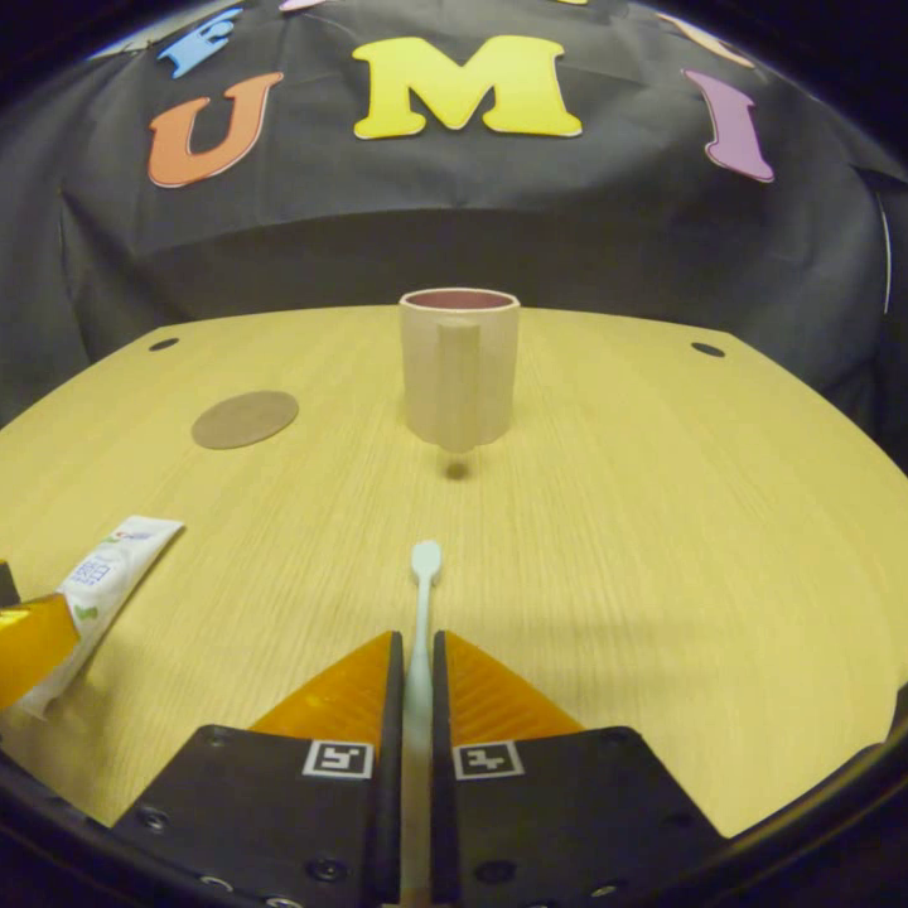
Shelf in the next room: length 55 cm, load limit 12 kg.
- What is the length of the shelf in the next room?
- The shelf in the next room is 55 cm long.
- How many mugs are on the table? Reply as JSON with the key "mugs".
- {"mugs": 1}
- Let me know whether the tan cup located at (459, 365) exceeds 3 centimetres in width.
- Yes
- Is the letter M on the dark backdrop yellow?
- Yes, the letter M is yellow.
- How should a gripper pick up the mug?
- Grip it by the handle that faces the camera and keep it upright while lifting.
